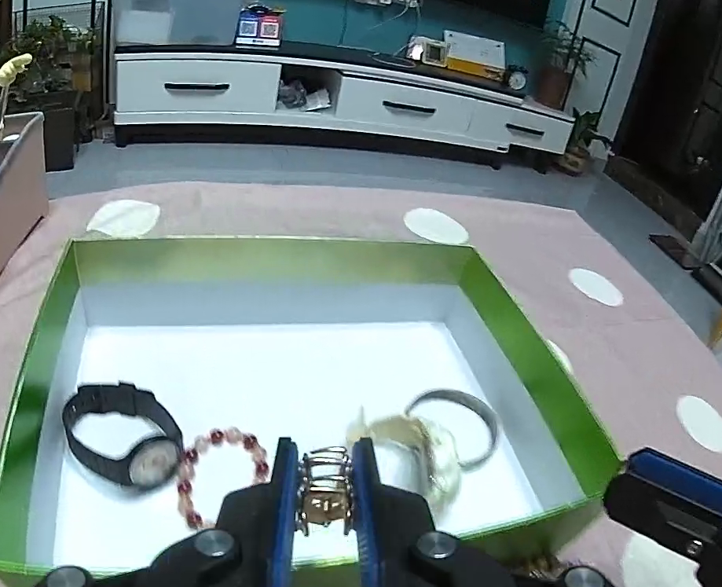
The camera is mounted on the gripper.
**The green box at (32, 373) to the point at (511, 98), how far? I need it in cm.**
215.1 cm

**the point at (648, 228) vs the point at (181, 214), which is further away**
The point at (648, 228)

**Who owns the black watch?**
The photo can't show who owns the watch.

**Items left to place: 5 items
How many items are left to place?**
5 items

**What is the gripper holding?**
It appears to be holding a small brown hair claw clip between its jaws.

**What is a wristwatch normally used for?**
It is worn on the wrist to tell the time.

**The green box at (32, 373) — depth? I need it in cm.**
18.1 cm

